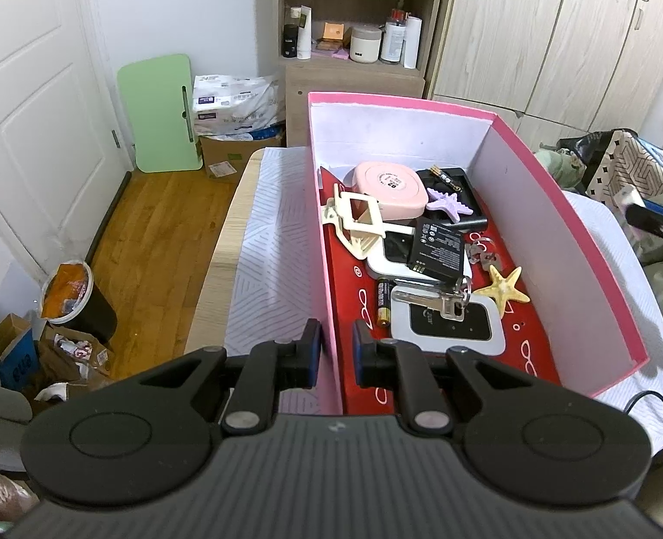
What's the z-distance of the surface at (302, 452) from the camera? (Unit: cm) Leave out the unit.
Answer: 5.2
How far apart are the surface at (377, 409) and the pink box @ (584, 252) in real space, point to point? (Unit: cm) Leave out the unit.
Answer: 19.3
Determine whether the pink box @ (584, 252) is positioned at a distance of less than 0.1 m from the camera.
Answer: nope
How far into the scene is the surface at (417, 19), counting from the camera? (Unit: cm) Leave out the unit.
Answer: 76.8
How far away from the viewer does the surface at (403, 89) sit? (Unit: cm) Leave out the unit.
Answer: 91.5
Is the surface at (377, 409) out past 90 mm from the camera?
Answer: yep
